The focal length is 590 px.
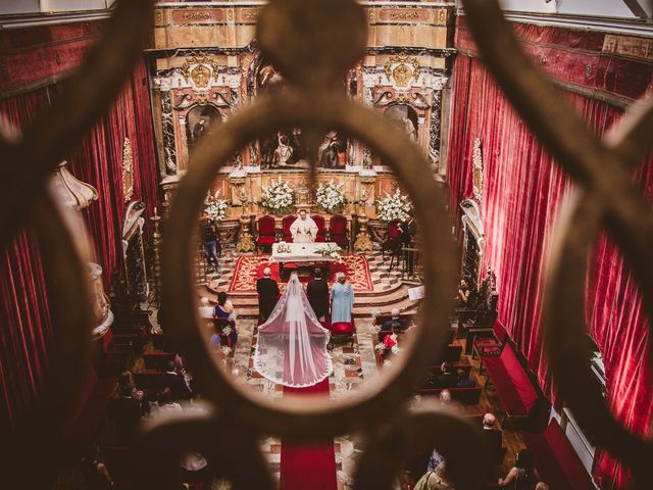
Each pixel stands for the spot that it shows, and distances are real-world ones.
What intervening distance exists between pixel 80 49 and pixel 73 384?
11.0 metres

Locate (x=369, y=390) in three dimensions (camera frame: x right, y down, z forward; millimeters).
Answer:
(57, 191, 769)

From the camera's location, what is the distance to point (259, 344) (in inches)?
458

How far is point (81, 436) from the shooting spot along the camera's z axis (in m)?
8.19

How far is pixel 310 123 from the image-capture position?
2.36ft

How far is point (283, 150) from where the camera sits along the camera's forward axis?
17.1 meters

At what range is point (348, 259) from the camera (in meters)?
16.3

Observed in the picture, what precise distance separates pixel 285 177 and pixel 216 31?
437 cm

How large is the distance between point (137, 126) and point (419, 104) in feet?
24.6

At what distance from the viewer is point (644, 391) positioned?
6.07m

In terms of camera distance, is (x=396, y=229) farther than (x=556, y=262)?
Yes

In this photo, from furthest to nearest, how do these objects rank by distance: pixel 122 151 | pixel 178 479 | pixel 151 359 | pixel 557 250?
pixel 122 151, pixel 151 359, pixel 178 479, pixel 557 250

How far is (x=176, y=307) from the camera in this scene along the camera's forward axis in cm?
73

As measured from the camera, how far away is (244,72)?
637 inches

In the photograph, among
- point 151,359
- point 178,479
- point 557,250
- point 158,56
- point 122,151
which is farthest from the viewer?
point 158,56

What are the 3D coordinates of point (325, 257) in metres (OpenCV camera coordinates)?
(-0.01, 0.32, 14.63)

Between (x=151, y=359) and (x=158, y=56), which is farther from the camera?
(x=158, y=56)

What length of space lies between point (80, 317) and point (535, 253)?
939 cm

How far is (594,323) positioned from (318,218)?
1019cm

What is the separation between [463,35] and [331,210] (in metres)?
5.80

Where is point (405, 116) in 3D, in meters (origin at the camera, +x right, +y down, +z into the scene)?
(2.25, -3.64, 16.66)

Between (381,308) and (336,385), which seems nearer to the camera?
(336,385)

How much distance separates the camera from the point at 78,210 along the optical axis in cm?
769
